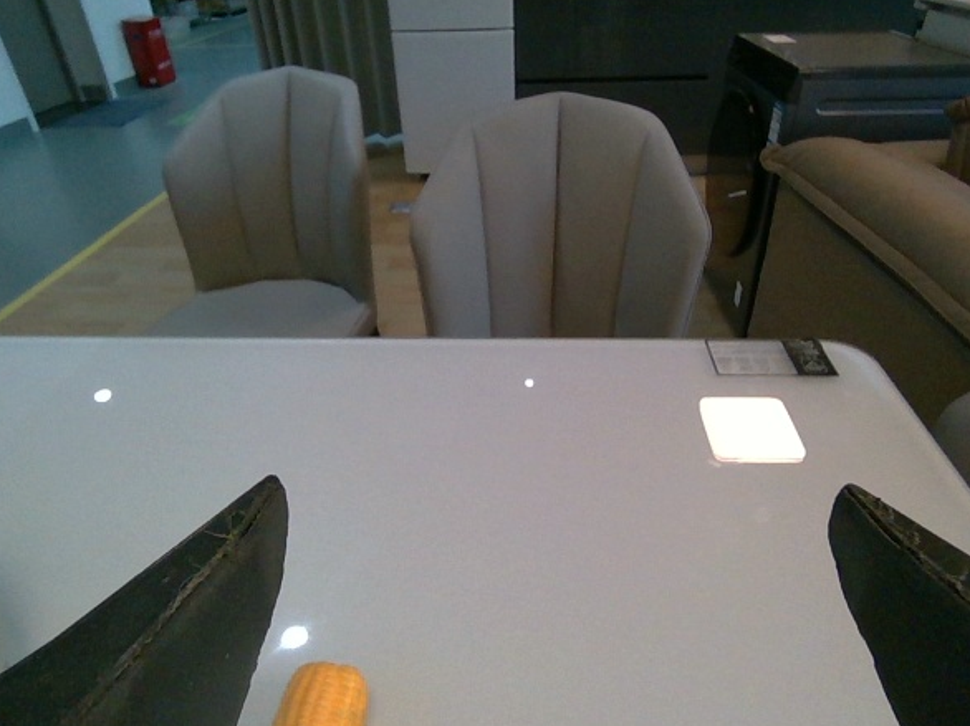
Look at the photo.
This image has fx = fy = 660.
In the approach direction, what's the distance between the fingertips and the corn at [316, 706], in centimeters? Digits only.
14.5
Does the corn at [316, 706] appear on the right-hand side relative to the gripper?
no
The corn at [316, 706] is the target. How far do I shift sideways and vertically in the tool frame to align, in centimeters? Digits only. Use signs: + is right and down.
(-11.4, 28.8)
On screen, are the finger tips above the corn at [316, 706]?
yes
